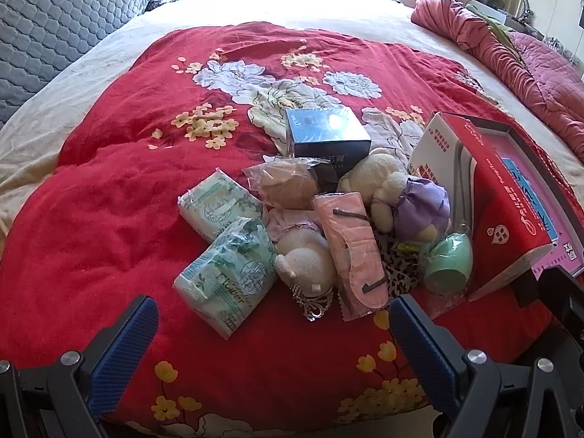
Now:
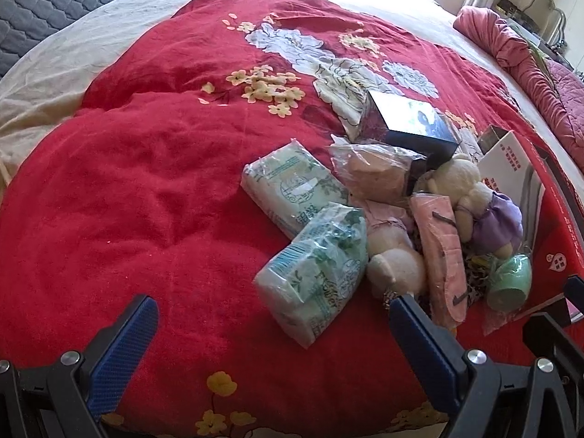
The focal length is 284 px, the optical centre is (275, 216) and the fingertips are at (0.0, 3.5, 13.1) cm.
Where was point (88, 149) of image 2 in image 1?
[64, 201]
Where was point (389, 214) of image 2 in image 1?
[301, 219]
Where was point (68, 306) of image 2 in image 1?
[56, 321]
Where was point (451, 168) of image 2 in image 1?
[364, 164]
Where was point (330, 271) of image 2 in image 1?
[230, 272]
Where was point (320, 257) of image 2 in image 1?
[219, 261]
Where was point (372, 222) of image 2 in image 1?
[282, 228]
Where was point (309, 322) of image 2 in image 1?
[219, 316]
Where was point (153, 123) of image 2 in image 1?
[112, 173]
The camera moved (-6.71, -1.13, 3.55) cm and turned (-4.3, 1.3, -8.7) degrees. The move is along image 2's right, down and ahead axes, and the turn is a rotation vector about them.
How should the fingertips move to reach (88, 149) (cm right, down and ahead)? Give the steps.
Same point in image 1: (64, 201)
Lens distortion: too large to triangulate
Depth ≈ 19.8 cm
Right of the camera ≈ -15.9 cm
Down from the camera ≈ -5.7 cm
Offset = (right, down, depth) - fingertips = (-15.9, -5.7, 19.8) - (0.0, 3.5, 13.1) = (-15.9, -9.2, 6.7) cm
Between the fingers? no
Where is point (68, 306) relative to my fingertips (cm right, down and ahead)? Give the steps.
Same point in image 1: (56, 321)
Lens distortion: too large to triangulate
Depth ≈ 13.9 cm
Right of the camera ≈ -13.3 cm
Down from the camera ≈ 5.8 cm
Offset = (right, down, depth) - fingertips = (-13.3, 5.8, 13.9) - (0.0, 3.5, 13.1) = (-13.3, 2.3, 0.8) cm
Between the fingers? no
